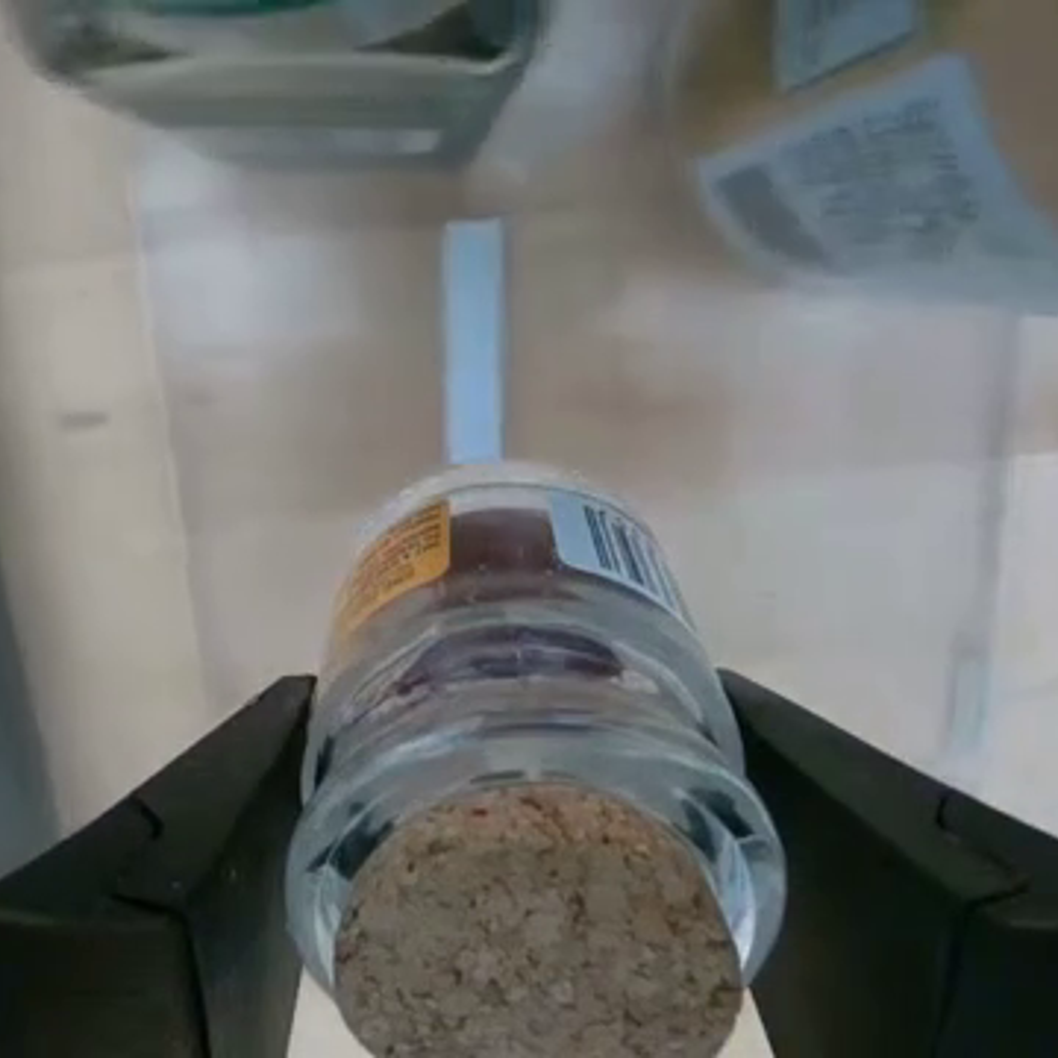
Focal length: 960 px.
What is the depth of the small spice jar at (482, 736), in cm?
7.8
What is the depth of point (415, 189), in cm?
14.9
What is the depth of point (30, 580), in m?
0.173
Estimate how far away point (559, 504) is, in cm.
9.8
